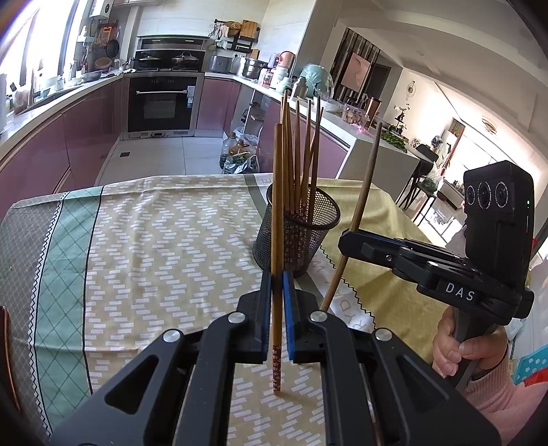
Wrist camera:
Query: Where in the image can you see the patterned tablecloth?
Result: column 154, row 240
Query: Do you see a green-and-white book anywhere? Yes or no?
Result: No.
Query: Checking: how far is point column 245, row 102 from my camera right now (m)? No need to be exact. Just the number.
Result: 1.7
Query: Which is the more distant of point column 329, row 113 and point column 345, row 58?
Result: point column 345, row 58
